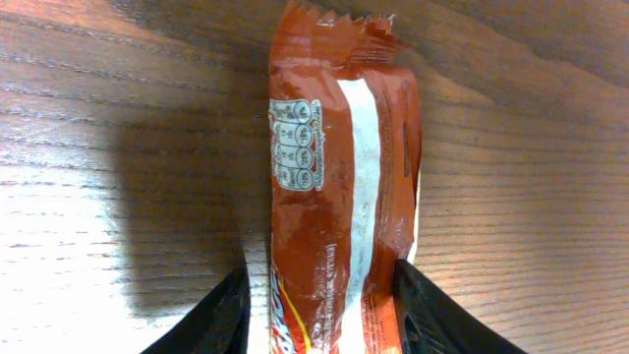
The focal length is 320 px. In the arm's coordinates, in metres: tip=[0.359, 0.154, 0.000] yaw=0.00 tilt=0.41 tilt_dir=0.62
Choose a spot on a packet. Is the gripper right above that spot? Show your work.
Packet: at (344, 109)
Where the gripper would land: (310, 292)
Gap right in the image ≈ 0.004 m
Gap up in the image ≈ 0.053 m
Image right, in the arm's axes = (cos(yaw), sin(yaw)) = (cos(0.00), sin(0.00)) = (1.000, 0.000)
Image up, in the arm's axes = (-sin(yaw), cos(yaw)) = (0.000, 1.000)
Move = gap right × image right + gap up × image up = 0.004 × (1.000, 0.000) + 0.053 × (0.000, 1.000) = (0.004, 0.053) m
Target = tip + move = (0.359, 0.154) + (0.004, 0.053) = (0.363, 0.207) m
Length of the move = √(0.004² + 0.053²) = 0.053 m
Lined up (within 0.02 m)? 0.053 ≥ 0.02, so no
